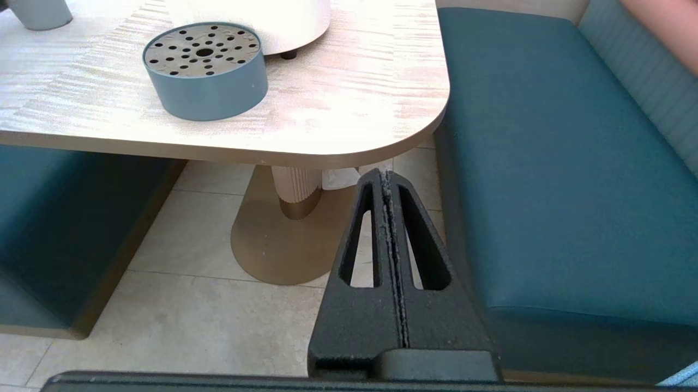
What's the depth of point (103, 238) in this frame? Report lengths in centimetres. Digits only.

89.0

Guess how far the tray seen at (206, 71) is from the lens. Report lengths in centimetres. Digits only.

33.9

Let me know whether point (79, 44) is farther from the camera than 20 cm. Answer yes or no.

Yes.

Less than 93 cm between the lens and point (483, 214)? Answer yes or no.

Yes.

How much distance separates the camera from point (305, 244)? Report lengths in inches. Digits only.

42.6

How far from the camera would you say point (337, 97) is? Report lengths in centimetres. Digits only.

40.6

